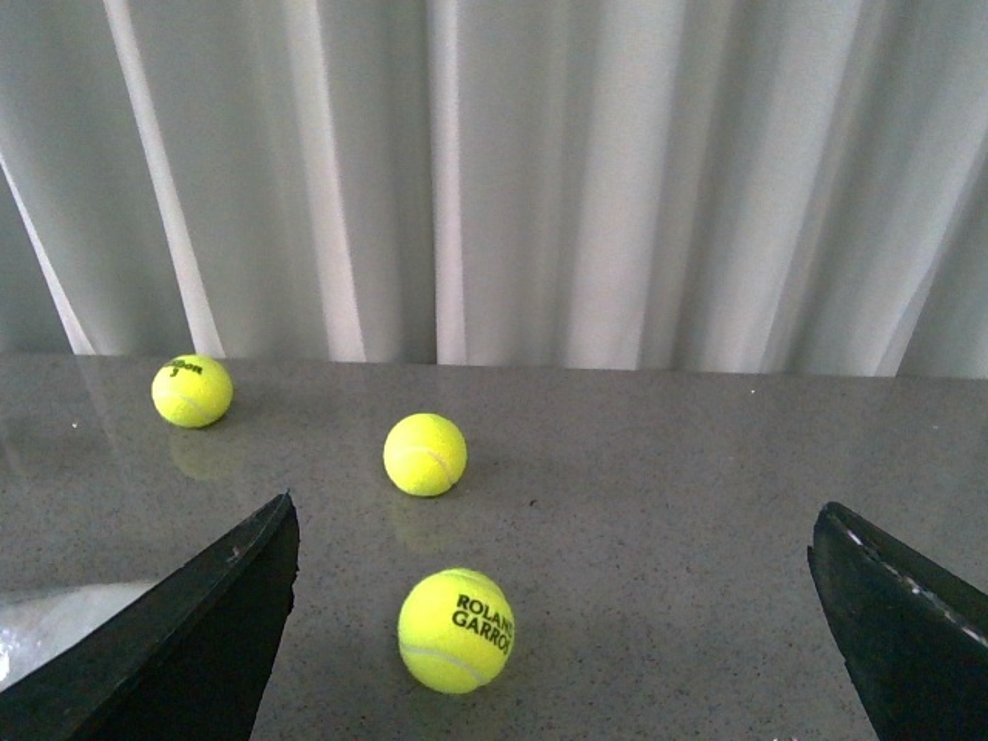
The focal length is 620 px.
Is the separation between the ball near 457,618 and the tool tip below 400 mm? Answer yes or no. Yes.
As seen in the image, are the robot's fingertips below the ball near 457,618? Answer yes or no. No.
